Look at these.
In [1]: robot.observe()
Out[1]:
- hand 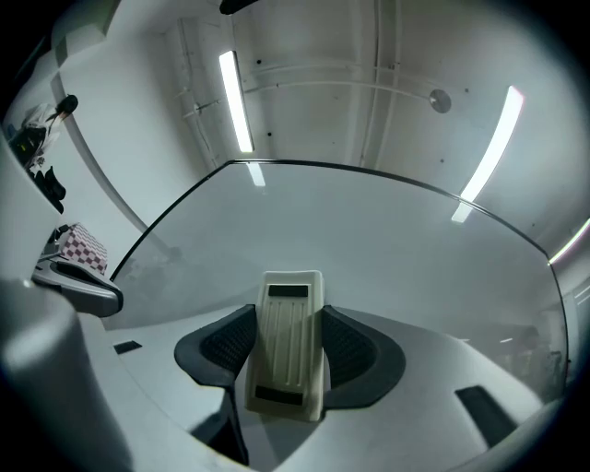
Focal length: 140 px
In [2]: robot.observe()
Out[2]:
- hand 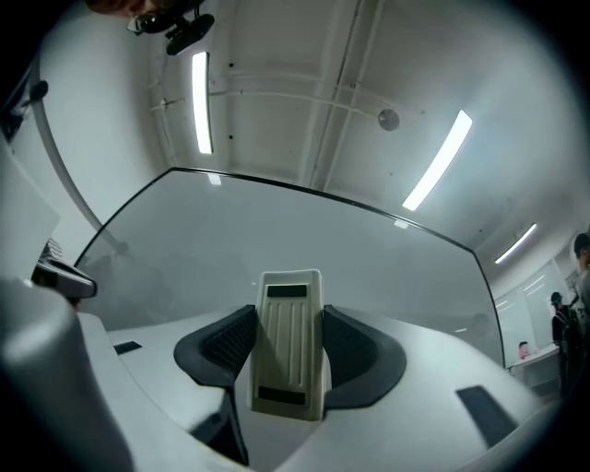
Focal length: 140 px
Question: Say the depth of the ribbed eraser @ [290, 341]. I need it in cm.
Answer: 8 centimeters

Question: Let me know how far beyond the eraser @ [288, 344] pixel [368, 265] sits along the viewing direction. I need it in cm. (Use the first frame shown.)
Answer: 5 centimeters

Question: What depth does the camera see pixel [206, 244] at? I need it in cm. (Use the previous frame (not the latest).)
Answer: 19 centimeters

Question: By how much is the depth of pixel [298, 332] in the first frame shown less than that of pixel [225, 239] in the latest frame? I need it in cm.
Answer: 15 centimeters

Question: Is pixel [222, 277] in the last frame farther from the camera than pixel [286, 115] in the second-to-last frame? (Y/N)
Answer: N

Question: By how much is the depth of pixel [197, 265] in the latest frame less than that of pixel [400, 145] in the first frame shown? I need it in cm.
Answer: 117 centimeters

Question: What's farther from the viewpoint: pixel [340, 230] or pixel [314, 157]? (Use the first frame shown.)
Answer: pixel [314, 157]

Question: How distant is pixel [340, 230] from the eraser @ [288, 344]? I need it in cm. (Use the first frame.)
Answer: 14 centimeters

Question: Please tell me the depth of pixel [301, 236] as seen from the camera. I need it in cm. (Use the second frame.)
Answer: 26 centimeters

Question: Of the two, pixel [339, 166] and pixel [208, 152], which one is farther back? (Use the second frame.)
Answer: pixel [339, 166]

